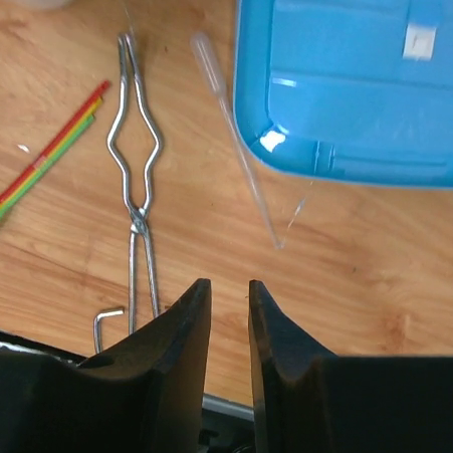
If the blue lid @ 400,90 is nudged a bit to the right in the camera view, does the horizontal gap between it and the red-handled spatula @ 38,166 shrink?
no
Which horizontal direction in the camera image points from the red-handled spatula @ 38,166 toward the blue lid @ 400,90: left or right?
right
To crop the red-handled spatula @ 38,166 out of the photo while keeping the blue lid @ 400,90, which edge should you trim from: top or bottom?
bottom
